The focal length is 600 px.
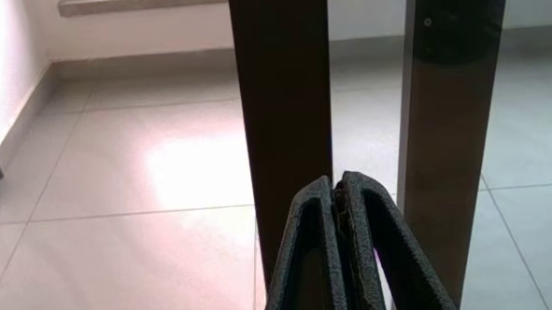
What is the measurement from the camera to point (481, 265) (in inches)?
53.53

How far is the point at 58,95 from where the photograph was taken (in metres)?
2.113

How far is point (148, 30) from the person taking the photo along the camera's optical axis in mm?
2150

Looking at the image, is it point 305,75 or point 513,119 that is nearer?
point 305,75

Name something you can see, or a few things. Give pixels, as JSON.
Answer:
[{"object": "door stile", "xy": [274, 43]}]

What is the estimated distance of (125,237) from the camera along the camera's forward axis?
1499 mm

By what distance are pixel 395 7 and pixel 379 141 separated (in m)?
0.567

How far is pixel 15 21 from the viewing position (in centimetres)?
195.4

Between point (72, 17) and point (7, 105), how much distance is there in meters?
0.429

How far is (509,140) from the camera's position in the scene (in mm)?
1725

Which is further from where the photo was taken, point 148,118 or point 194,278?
point 148,118

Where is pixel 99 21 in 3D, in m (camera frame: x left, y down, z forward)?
(0.604, -0.451, 2.130)

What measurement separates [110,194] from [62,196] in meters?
0.135

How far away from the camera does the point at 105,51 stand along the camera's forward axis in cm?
218.6

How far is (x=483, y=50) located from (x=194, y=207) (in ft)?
3.636

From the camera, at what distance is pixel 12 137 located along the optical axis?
1.854 m

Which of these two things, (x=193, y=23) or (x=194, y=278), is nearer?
(x=194, y=278)

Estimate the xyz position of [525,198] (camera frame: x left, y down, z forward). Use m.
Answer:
(-0.649, 0.114, 1.540)
